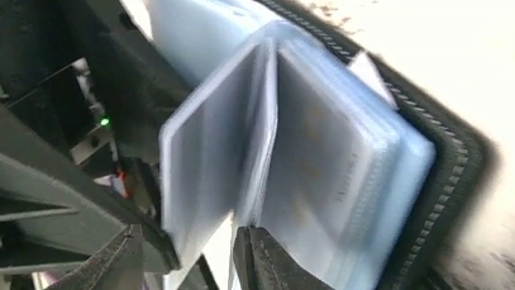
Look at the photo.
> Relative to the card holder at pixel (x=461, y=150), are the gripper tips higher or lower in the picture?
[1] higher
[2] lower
[2] lower
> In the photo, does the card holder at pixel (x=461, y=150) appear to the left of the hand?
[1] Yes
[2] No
[2] No
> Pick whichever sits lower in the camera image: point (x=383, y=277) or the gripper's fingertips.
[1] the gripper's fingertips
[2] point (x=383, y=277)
[2] point (x=383, y=277)
